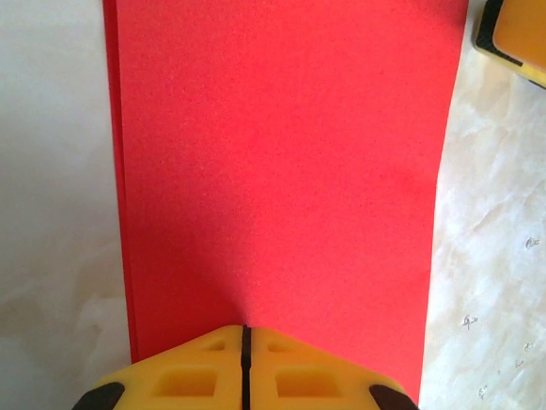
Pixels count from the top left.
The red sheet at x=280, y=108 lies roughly 5.9 cm from the fingertips.
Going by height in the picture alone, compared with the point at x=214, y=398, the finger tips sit higher.
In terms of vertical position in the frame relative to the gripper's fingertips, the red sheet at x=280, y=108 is further up.
